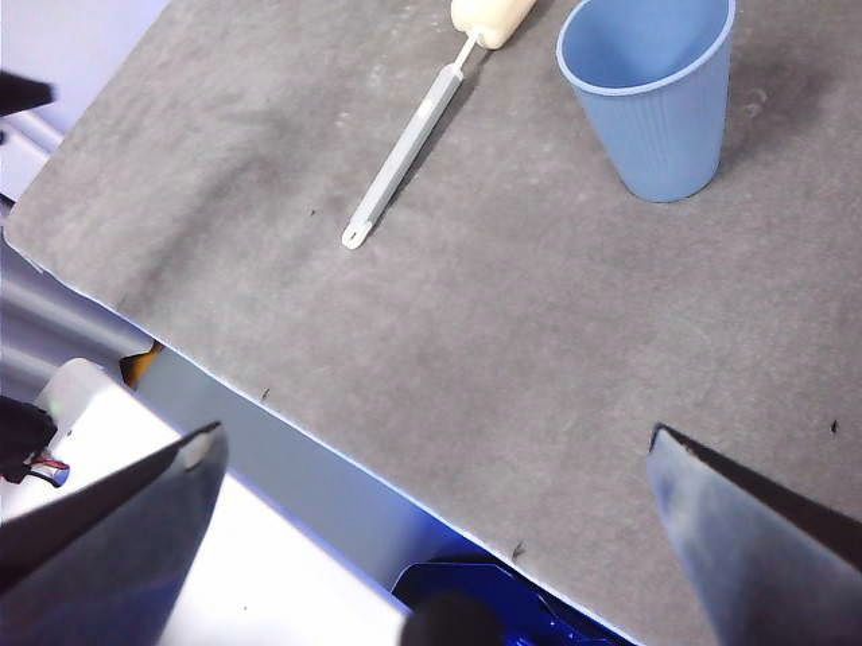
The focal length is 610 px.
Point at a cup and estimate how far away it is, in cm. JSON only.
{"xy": [644, 63], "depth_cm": 33.9}
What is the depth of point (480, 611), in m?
0.113
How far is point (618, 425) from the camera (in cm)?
32.1
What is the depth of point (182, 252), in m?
0.555
